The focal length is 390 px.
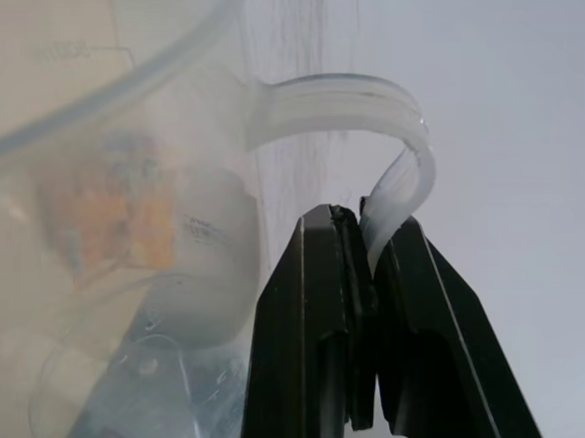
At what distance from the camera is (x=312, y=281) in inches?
2.49

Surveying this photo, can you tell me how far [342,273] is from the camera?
65mm

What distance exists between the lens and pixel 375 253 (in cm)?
6.9

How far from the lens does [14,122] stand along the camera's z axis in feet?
0.573

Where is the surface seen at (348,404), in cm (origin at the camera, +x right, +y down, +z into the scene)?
(1.0, 3.2, 6.8)

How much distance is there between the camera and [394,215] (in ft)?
0.223

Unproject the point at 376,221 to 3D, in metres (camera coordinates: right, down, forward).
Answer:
(0.015, 0.001, 0.069)

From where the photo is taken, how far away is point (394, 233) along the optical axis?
6.9 cm

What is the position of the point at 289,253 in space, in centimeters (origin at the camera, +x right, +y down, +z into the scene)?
(-0.1, 0.6, 7.1)

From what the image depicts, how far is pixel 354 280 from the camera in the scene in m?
0.066

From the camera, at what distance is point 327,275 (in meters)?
0.063

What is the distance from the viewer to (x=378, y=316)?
64 mm
